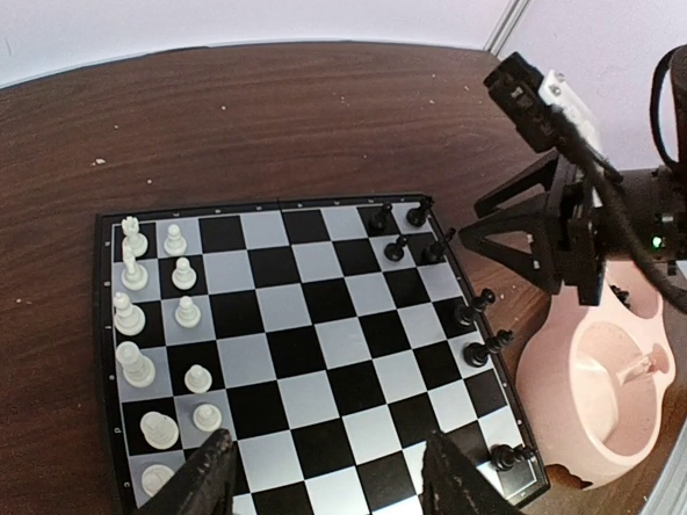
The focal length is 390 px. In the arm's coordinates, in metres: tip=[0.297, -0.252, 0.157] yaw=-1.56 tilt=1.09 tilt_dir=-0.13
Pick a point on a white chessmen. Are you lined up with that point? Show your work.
White chessmen: pixel (138, 369)
Where the gripper would land if lowered vertically: (272, 474)
Offset right in the picture ~ -0.079 m
Offset up in the picture ~ 0.045 m
Picture right, in the arm's axes = (cos(yaw), sin(yaw)) = (cos(-1.56), sin(-1.56)) = (0.011, -1.000)
Picture up, in the arm's axes = (-sin(yaw), cos(yaw)) = (1.000, 0.011)
Move = offset right * picture right + offset up * picture up = -0.079 * (0.011, -1.000) + 0.045 * (1.000, 0.011) = (0.044, 0.079) m
Goal = tip + move = (0.297, -0.252) + (0.044, 0.079) = (0.341, -0.173) m
Length of the move = sqrt(0.044**2 + 0.079**2) = 0.090 m
Lined up (within 0.02 m)? 0.090 >= 0.02, so no
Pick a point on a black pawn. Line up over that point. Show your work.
Black pawn: pixel (417, 214)
Where the gripper would land if lowered vertically: (272, 474)
Offset right in the picture ~ 0.106 m
Offset up in the picture ~ 0.204 m
Picture right, in the arm's axes = (cos(yaw), sin(yaw)) = (cos(-1.56), sin(-1.56)) = (0.011, -1.000)
Picture up, in the arm's axes = (-sin(yaw), cos(yaw)) = (1.000, 0.011)
Move = offset right * picture right + offset up * picture up = 0.106 * (0.011, -1.000) + 0.204 * (1.000, 0.011) = (0.205, -0.104) m
Goal = tip + move = (0.297, -0.252) + (0.205, -0.104) = (0.502, -0.356) m
Length of the move = sqrt(0.205**2 + (-0.104)**2) = 0.230 m
Lined up before moving (within 0.02 m)? 0.230 >= 0.02, so no
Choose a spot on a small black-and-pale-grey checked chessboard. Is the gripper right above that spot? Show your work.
Small black-and-pale-grey checked chessboard: pixel (330, 343)
Where the gripper would land if lowered vertically: (272, 474)
Offset right in the picture ~ 0.033 m
Offset up in the picture ~ 0.086 m
Picture right, in the arm's axes = (cos(yaw), sin(yaw)) = (cos(-1.56), sin(-1.56)) = (0.011, -1.000)
Picture up, in the arm's axes = (-sin(yaw), cos(yaw)) = (1.000, 0.011)
Move = offset right * picture right + offset up * picture up = 0.033 * (0.011, -1.000) + 0.086 * (1.000, 0.011) = (0.086, -0.032) m
Goal = tip + move = (0.297, -0.252) + (0.086, -0.032) = (0.383, -0.284) m
Length of the move = sqrt(0.086**2 + (-0.032)**2) = 0.092 m
Lined up (within 0.02 m)? 0.092 >= 0.02, so no
